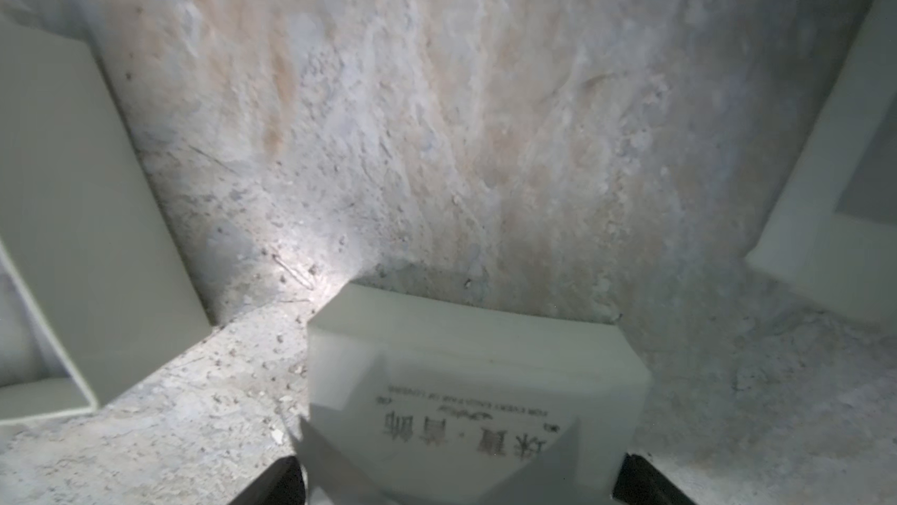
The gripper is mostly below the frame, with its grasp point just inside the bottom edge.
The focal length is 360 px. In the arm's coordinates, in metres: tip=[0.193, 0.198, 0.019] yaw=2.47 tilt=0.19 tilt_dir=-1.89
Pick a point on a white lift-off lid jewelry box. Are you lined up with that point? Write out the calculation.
White lift-off lid jewelry box: pixel (447, 389)
Going straight down, the gripper lands at: (453, 478)
Gap right in the image ≈ -0.001 m
Gap up in the image ≈ 0.033 m
Image right, in the arm's axes = (cos(yaw), sin(yaw)) = (cos(2.47), sin(2.47)) = (-0.783, 0.622)
Image up, in the arm's axes = (-sin(yaw), cos(yaw)) = (-0.622, -0.783)
Move = gap right · image right + gap up · image up = -0.001 · (-0.783, 0.622) + 0.033 · (-0.622, -0.783) = (-0.020, -0.026) m
New position = tip + move = (0.193, 0.198) + (-0.020, -0.026) = (0.173, 0.172) m
Distance to move = √((-0.020)² + (-0.026)²) = 0.033 m
Lined up (within 0.02 m)? 0.033 ≥ 0.02, so no
